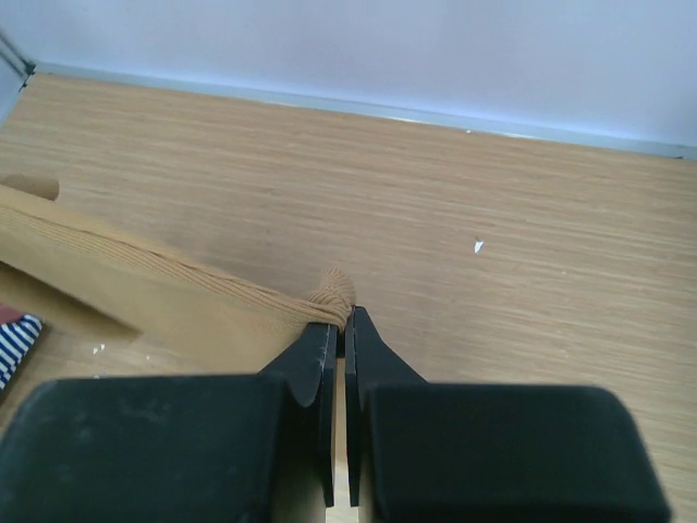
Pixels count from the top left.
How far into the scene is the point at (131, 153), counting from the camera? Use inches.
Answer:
~26.5 in.
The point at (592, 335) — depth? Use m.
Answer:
~0.529 m.
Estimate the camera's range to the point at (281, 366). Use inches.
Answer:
~3.5 in.
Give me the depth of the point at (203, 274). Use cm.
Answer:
~15.3 cm.
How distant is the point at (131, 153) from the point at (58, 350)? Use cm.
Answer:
~31.4 cm.
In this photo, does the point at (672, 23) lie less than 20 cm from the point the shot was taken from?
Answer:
No.
